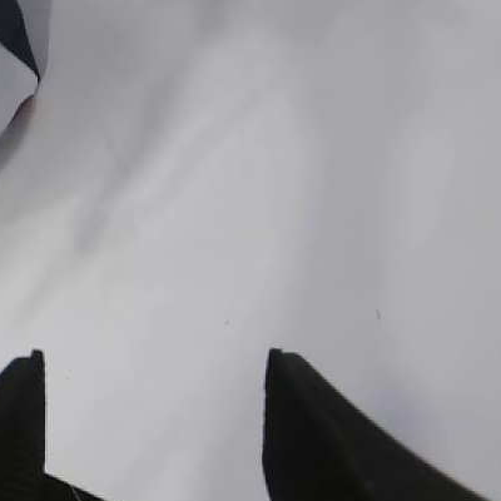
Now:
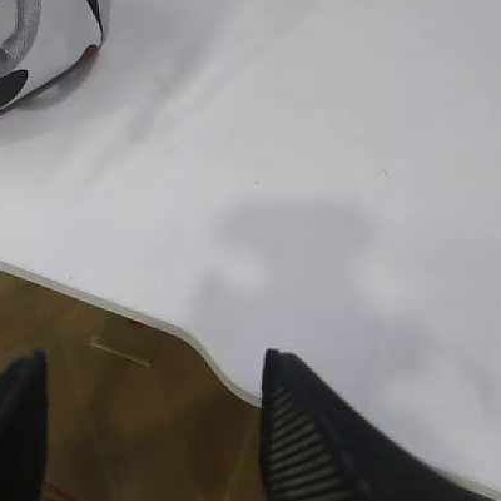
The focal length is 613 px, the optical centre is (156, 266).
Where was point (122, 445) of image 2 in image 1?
hidden
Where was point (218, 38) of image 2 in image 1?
[193, 74]
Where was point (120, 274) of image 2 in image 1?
[70, 441]
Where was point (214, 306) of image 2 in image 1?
[170, 485]
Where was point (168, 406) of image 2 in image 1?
hidden
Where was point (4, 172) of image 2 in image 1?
out of view
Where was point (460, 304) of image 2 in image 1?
out of view
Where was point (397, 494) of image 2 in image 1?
on the gripper
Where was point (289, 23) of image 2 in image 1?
[290, 48]
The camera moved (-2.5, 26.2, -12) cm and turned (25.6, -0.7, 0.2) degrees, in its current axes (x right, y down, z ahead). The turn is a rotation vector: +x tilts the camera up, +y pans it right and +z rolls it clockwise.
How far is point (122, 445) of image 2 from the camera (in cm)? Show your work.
Match in image 1: hidden, so can't triangulate
Depth ≈ 121.7 cm
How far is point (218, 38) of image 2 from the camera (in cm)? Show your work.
Match in image 1: (193, 74)
Lens distortion: small
With the camera's turn undone = (193, 74) rotated by (-25.6, 0.7, -0.2) degrees = (199, 354)
Parallax in y = 354 − 38 = 316 px
Pixels from centre = 354 − 266 = 88 px
Depth = (focal length × move down − pixels from centre × move ahead) ÷ parallax = (613 × 26.2 − 88 × (-12)) ÷ 316 = (16060.6 − (-1056)) ÷ 316 = 17116.6 ÷ 316 = 54.2 cm
